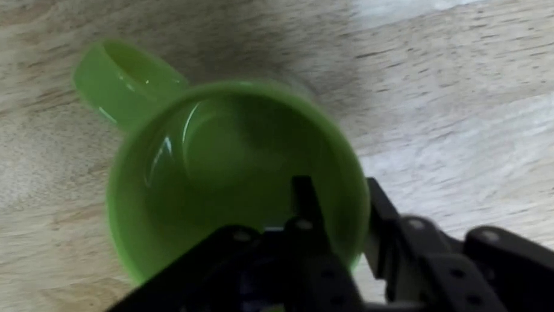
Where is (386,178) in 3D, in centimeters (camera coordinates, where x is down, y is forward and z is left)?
(1.2, 23.8, -5.8)

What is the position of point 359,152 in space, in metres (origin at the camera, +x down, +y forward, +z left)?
(-0.002, 0.234, -0.043)

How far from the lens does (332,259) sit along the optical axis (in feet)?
0.34

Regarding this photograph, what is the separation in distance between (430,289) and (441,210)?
15.5cm

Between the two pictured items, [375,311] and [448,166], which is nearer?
[375,311]

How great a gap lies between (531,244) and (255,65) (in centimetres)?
14.5

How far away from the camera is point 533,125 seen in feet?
0.75

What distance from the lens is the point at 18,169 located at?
23.8 cm

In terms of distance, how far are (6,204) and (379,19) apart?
224mm

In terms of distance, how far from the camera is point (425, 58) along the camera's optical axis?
0.22 m

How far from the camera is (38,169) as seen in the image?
0.24 metres

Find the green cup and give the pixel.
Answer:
(206, 165)

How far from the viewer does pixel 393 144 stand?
0.23 meters

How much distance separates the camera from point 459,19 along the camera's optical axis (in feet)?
0.71

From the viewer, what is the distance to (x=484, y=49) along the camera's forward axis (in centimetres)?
22.0

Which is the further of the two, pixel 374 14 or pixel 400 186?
pixel 400 186

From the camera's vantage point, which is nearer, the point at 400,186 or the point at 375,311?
the point at 375,311

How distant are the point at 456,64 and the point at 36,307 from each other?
0.27 metres
